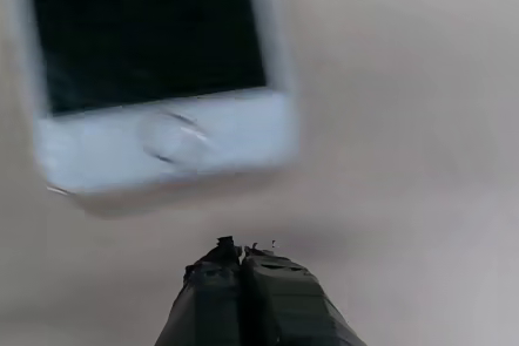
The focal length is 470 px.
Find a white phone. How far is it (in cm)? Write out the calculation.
Pixel: (156, 63)
Endpoints: (22, 75), (283, 35)
Size in the image = sqrt((283 - 22)^2 + (75 - 35)^2) = 264 px
Actual size ≈ 6.3 cm
Depth = focal length * actual size / size in the image = 470 * 6.3 / 264 = 11.2 cm
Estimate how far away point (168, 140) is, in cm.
11.0
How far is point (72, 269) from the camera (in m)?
0.11
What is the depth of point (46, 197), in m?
0.11
